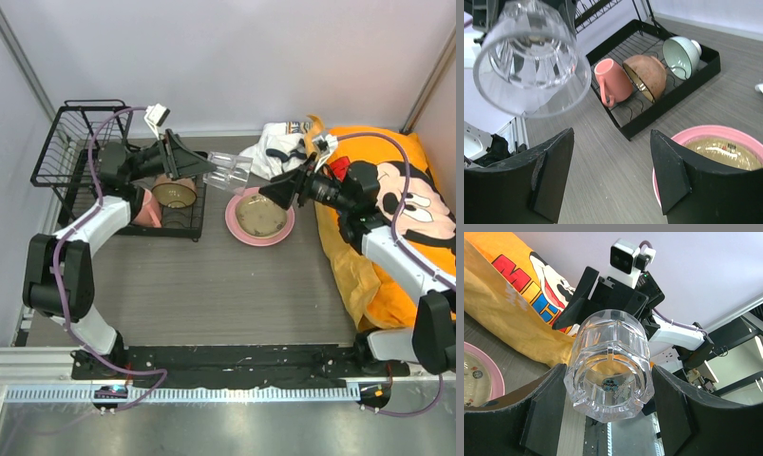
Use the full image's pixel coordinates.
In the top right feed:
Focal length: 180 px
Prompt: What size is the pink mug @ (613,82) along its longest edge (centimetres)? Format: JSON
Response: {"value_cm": 12.3}

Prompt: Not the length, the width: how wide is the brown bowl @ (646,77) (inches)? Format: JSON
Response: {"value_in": 4.1}

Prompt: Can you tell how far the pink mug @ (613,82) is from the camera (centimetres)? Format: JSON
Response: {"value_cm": 47.3}

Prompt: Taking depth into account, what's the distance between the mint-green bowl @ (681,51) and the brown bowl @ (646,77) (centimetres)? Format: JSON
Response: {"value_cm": 13.1}

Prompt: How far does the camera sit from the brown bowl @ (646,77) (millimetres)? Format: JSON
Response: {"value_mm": 389}

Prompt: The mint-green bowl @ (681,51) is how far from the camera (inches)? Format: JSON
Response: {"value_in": 17.4}

